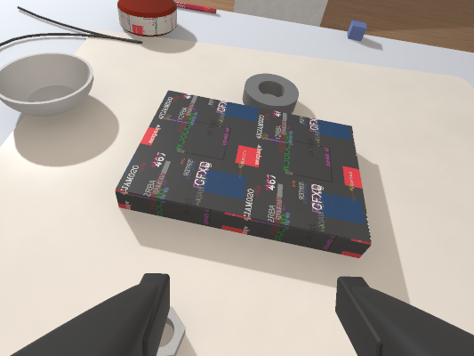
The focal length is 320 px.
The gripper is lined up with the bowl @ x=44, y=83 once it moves 21.3 centimeters left and 8.9 centimeters up.
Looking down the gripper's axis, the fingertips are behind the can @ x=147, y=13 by 34.6 centimeters.
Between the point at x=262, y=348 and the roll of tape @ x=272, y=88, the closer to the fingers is the point at x=262, y=348.
